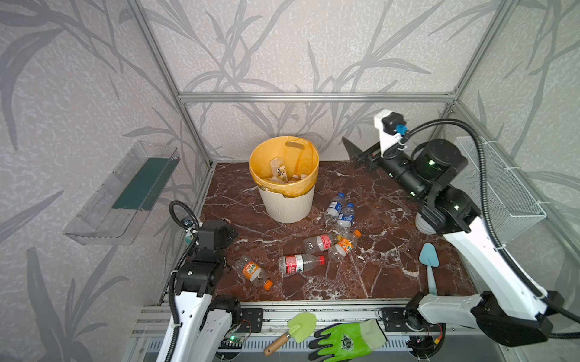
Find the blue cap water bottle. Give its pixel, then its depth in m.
(335, 208), 0.974 m
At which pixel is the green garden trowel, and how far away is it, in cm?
(301, 325), 73.2 cm
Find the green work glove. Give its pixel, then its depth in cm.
(349, 342), 69.6 cm
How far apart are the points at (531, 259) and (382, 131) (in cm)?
67.0
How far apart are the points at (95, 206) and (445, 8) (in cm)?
123.4
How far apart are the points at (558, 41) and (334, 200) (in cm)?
83.2
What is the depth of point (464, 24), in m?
0.779
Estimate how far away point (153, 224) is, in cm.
84.2
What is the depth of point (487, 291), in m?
0.484
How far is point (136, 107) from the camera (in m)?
0.752
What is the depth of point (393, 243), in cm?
92.7
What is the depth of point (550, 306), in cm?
36.8
